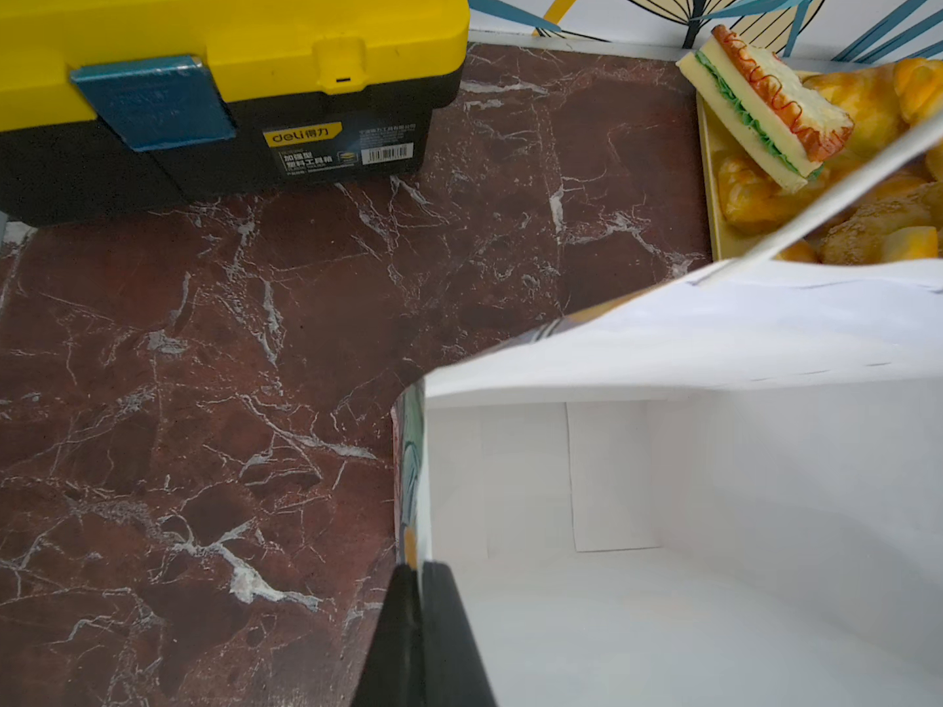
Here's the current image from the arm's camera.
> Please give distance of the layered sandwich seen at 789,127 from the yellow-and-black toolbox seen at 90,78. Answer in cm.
48.4 centimetres.
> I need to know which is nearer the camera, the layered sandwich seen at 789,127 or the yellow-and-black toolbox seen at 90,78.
The yellow-and-black toolbox.
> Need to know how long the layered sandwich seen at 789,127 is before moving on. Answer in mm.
140 millimetres.
